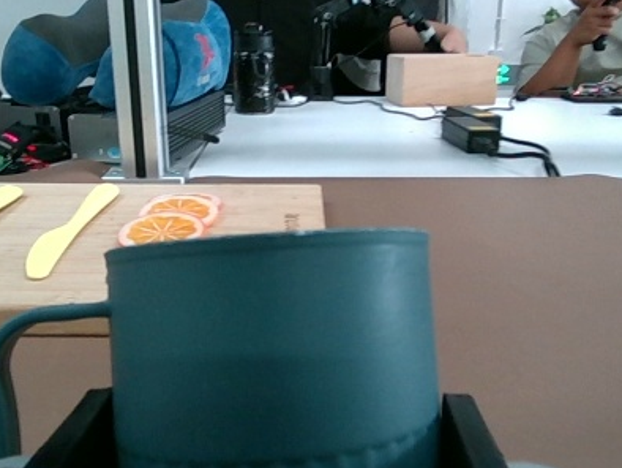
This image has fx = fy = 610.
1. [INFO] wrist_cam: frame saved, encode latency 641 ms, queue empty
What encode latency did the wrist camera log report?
641 ms
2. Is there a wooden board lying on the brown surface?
Yes, on the left.
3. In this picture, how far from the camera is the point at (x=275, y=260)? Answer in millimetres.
Close to 112 millimeters.
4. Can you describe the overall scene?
A dark teal mug fills the foreground between black gripper fingers, above a brown surface with a wooden board holding orange slices and pale yellow utensils. Behind it is a white table with a dark bottle, a wooden block, a black power adapter and cables. Two people are partly visible at the back, and a blue plush-looking item sits at the upper left.
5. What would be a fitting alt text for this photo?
A dark teal mug held close to the camera, with a wooden board of orange slices and a white table behind it.
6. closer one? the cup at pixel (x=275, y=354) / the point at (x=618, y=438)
It's the cup at pixel (x=275, y=354).
